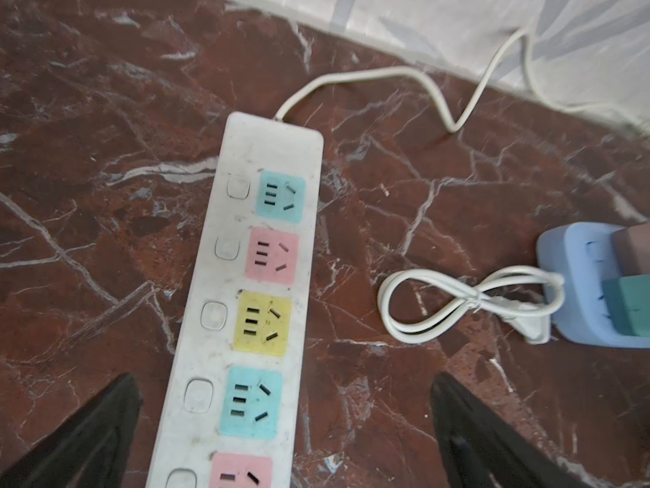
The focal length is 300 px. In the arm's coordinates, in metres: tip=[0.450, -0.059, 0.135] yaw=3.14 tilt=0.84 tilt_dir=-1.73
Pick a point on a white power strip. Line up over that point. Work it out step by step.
White power strip: at (226, 433)
Going straight down, the gripper lands at: (255, 369)
Gap right in the image ≈ -0.016 m
Gap up in the image ≈ -0.031 m
Image right, in the arm's axes = (cos(yaw), sin(yaw)) = (cos(3.14), sin(3.14)) = (-1.000, 0.002)
Image up, in the arm's axes = (-sin(yaw), cos(yaw)) = (-0.002, -1.000)
Move = gap right × image right + gap up × image up = -0.016 × (-1.000, 0.002) + (-0.031) × (-0.002, -1.000) = (0.016, 0.031) m
Goal = tip + move = (0.450, -0.059) + (0.016, 0.031) = (0.466, -0.028) m
Distance to move = √(0.016² + 0.031²) = 0.035 m
Lined up to begin with (within 0.02 m)? 0.035 ≥ 0.02, so no
